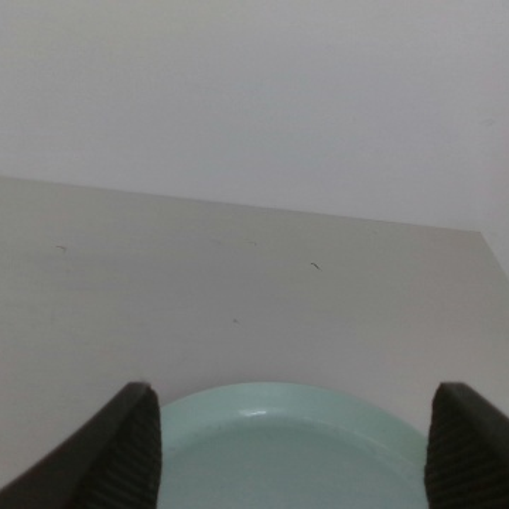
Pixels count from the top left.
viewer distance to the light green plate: 34.2 centimetres
